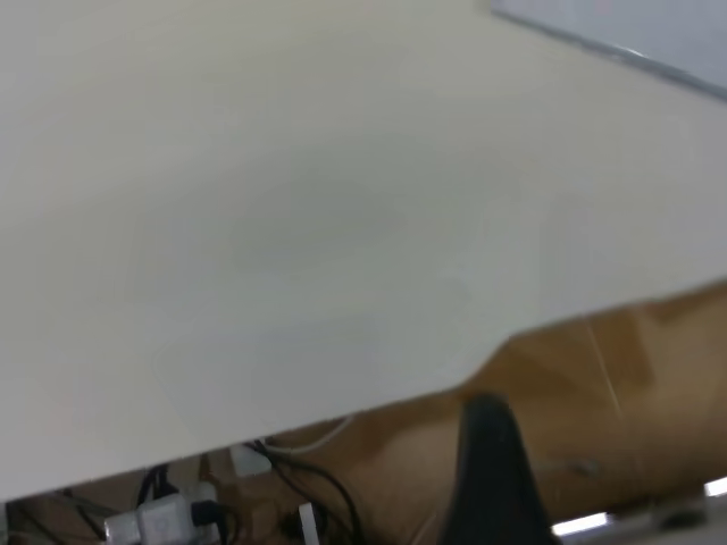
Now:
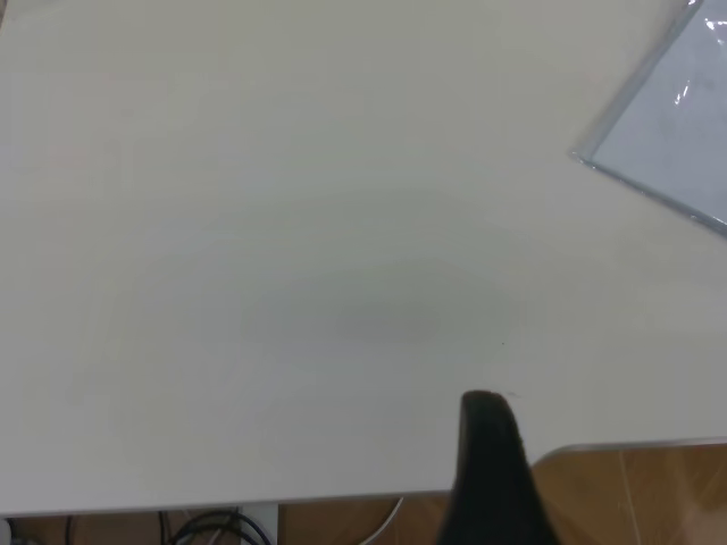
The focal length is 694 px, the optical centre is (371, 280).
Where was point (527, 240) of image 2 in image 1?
[446, 116]
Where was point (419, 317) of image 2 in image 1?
[347, 223]
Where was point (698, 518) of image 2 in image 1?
[652, 331]
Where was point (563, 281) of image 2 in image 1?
[490, 153]
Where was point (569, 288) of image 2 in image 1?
[497, 161]
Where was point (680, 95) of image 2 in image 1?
out of view
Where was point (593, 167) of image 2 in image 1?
[503, 19]
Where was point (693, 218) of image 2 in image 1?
[614, 57]
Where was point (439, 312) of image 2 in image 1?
[367, 214]
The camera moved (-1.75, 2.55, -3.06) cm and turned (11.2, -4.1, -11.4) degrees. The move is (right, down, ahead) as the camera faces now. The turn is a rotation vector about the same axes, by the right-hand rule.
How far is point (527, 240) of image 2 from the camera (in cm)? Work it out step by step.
Same point in image 1: (446, 116)
Lens distortion: small
With the camera's turn undone = (446, 116) rotated by (-11.2, 4.1, 11.4) degrees = (511, 275)
Parallax in y = 275 - 240 = 35 px
Pixels from centre = 275 - 280 = -5 px
Depth = (focal length × move down - pixels from centre × move ahead) / parallax = (694 × 2.55 - (-5) × (-3.06)) / 35 = (1769.7 - 15.3) / 35 = 1754.4 / 35 = 50.1 cm
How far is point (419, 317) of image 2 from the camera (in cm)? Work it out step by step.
Same point in image 1: (347, 223)
Lens distortion: small
With the camera's turn undone = (347, 223) rotated by (-11.2, 4.1, 11.4) degrees = (395, 360)
Parallax in y = 360 - 317 = 43 px
Pixels from centre = 360 - 280 = 80 px
Depth = (focal length × move down - pixels from centre × move ahead) / parallax = (694 × 2.55 - 80 × (-3.06)) / 43 = (1769.7 - (-244.8)) / 43 = 2014.5 / 43 = 46.8 cm
